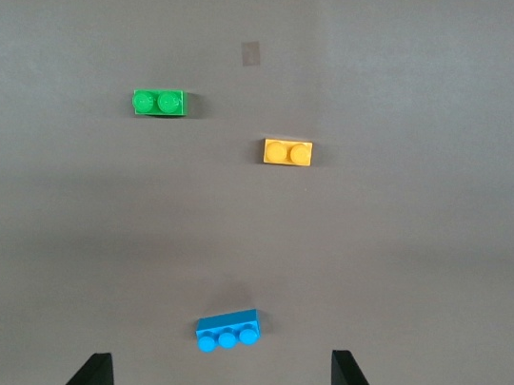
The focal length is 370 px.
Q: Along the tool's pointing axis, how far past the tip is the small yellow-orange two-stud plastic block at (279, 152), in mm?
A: around 332mm
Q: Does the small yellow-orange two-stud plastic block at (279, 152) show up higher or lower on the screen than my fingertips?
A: higher
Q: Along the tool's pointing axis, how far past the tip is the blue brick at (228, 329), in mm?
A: around 381mm
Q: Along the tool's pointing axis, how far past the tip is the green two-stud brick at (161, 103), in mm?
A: around 317mm
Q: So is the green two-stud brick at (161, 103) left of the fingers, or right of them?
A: left
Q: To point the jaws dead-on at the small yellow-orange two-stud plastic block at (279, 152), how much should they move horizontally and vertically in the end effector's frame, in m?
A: 0.051m to the right and 0.121m up
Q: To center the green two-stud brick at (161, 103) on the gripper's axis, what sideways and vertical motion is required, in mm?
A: 99mm to the left and 181mm up
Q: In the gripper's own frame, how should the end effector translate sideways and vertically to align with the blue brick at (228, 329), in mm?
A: 19mm to the left and 139mm down
